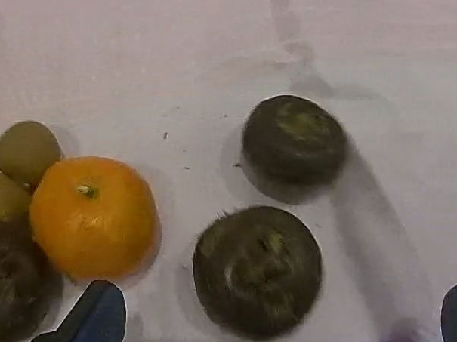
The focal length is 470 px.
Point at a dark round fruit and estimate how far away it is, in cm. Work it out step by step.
Position in the image: (257, 273)
Endpoints: (237, 211), (280, 337)
Span in the image = sqrt((280 - 237)^2 + (337 - 211)^2) = 133 px
Real span ≈ 4.2 cm
Depth = focal length * real span / span in the image = 470 * 4.2 / 133 = 14.8 cm
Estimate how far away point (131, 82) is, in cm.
18.7
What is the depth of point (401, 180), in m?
0.183
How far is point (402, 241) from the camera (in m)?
0.171
